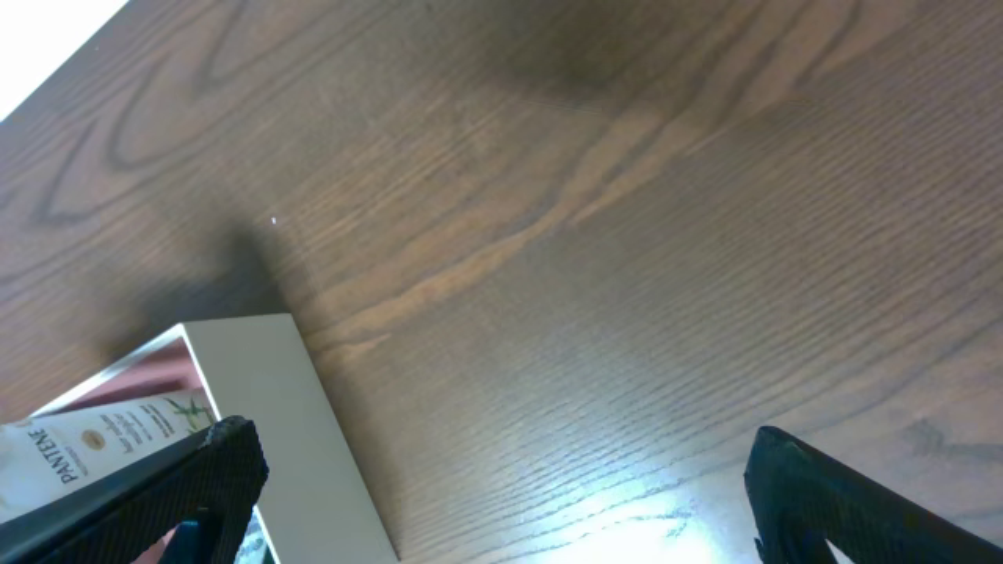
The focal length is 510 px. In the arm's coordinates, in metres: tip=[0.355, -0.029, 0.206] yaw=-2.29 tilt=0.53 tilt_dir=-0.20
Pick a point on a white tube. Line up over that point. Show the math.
White tube: pixel (94, 439)
Spot straight below the gripper: (600, 348)
Gap right in the picture: about -0.229 m
Gap up in the picture: about -0.039 m
Picture right, in the arm's axes = (cos(yaw), sin(yaw)) = (cos(-2.29), sin(-2.29)) = (-0.659, -0.752)
Picture up, in the arm's axes = (-sin(yaw), cos(yaw)) = (0.752, -0.659)
Move = gap right * picture right + gap up * picture up = -0.229 * (-0.659, -0.752) + (-0.039) * (0.752, -0.659) = (0.122, 0.198) m
New position = tip + move = (0.355, -0.029) + (0.122, 0.198) = (0.477, 0.169) m
Distance to move = sqrt(0.122^2 + 0.198^2) = 0.233 m
Already lined up (within 0.02 m)? 0.233 >= 0.02, so no
